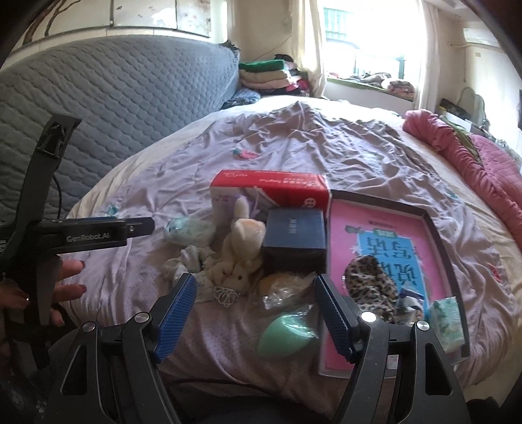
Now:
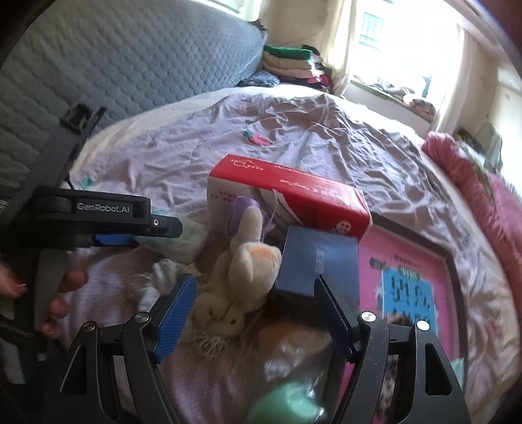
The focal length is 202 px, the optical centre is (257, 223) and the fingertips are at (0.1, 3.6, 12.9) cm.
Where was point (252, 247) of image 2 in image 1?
[242, 220]
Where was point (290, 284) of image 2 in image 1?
[273, 243]
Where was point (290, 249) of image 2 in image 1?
[271, 222]
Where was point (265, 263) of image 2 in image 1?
[251, 228]
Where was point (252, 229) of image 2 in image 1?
[241, 211]
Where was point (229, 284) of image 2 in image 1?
[233, 252]
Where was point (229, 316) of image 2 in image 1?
[236, 272]
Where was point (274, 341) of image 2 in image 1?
[268, 285]
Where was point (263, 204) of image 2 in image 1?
[249, 197]
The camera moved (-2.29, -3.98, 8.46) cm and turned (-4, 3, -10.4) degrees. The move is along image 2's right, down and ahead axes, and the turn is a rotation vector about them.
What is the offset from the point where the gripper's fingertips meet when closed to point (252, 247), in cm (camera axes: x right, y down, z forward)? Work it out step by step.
Same point in image 1: (242, 220)
Lens distortion: small
With the camera's turn undone = (242, 220) rotated by (4, -3, 10.4) degrees = (233, 202)
Shift in y = 202 − 247 = -45 px
Pixels from centre = 202 − 223 = -21 px
Depth = (focal length × move down − pixels from centre × move ahead) ÷ shift = (202 × (-3.98) − (-21) × 8.46) ÷ (-45) = (-803.96 − (-177.66)) ÷ (-45) = -626.3 ÷ (-45) = 13.9 cm
Right of the camera = (x − centre x) × depth ÷ focal length = (252 − 257) × 13.9 ÷ 202 = -0.3 cm
Down from the camera = (y − centre y) × depth ÷ focal length = (247 − 223) × 13.9 ÷ 202 = 1.7 cm
Offset = (right, down, depth) − fingertips = (-0.3, 1.7, 13.9) − (0.1, 3.6, 12.9) = (-0.4, -1.9, 1.0) cm
If I closed now, would that point be between the fingertips? maybe
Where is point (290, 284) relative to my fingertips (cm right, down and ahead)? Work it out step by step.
Same point in image 1: (273, 243)
Lens distortion: small
With the camera's turn undone = (273, 243) rotated by (4, -3, 10.4) degrees = (260, 230)
Shift in y = 230 − 284 = -54 px
Pixels from centre = 230 − 223 = 7 px
Depth = (focal length × move down − pixels from centre × move ahead) ÷ shift = (202 × (-3.98) − 7 × 8.46) ÷ (-54) = (-803.96 − 59.22) ÷ (-54) = -863.18 ÷ (-54) = 16.0 cm
Right of the camera ≈ 2.7 cm
Down from the camera ≈ 5.1 cm
Offset = (right, down, depth) − fingertips = (2.7, 5.1, 16.0) − (0.1, 3.6, 12.9) = (2.6, 1.5, 3.1) cm
If I closed now, would that point be between the fingertips? no
